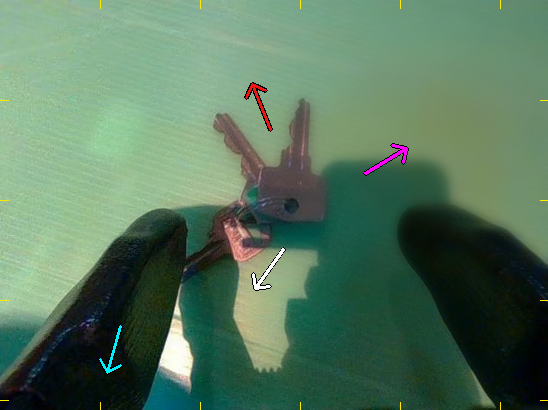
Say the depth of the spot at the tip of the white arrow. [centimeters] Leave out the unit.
11.2
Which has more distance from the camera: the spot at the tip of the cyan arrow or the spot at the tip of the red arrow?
spot at the tip of the red arrow
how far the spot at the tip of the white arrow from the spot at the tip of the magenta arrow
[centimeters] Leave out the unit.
7.7
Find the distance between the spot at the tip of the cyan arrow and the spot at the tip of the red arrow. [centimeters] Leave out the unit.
11.2
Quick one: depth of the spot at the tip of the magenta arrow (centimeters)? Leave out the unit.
13.3
